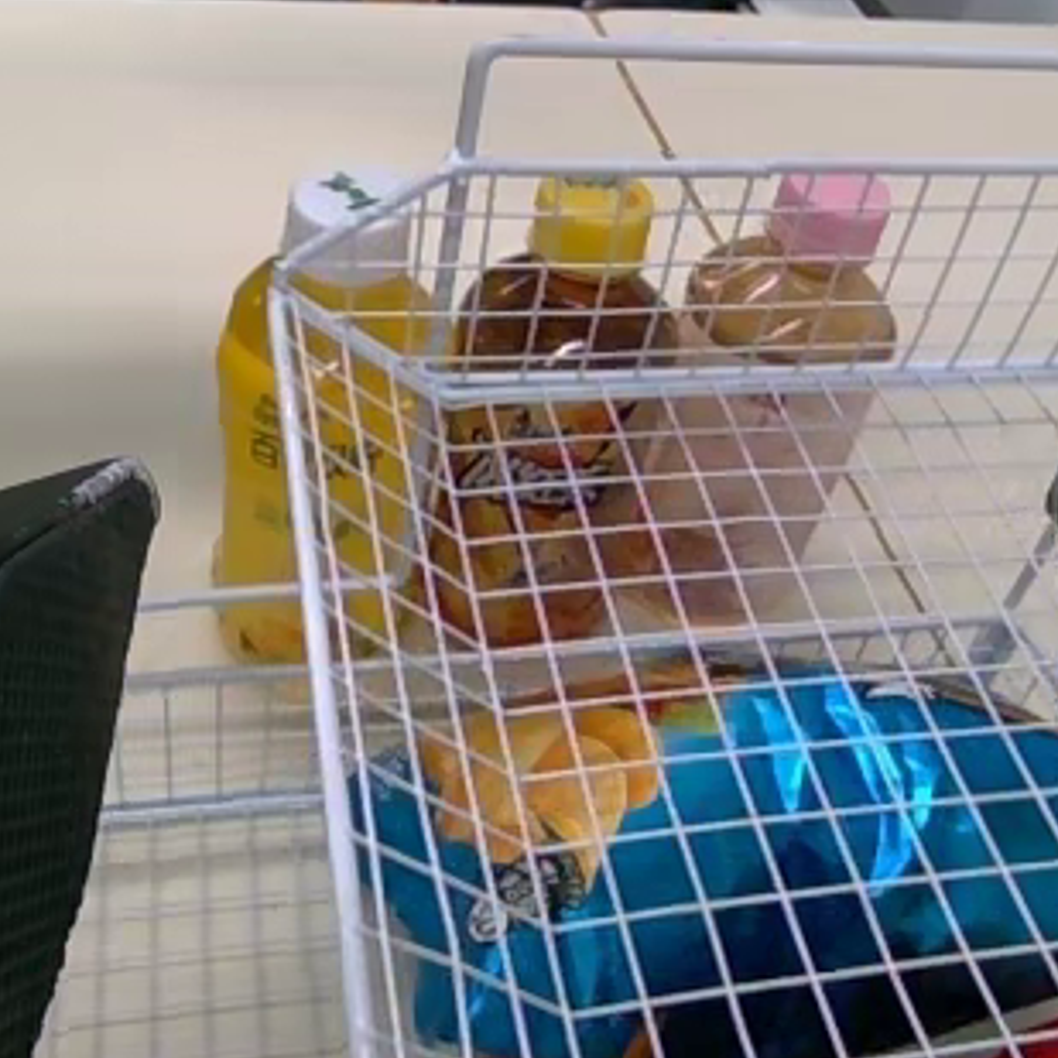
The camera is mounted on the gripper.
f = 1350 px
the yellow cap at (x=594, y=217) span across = 2.9 centimetres
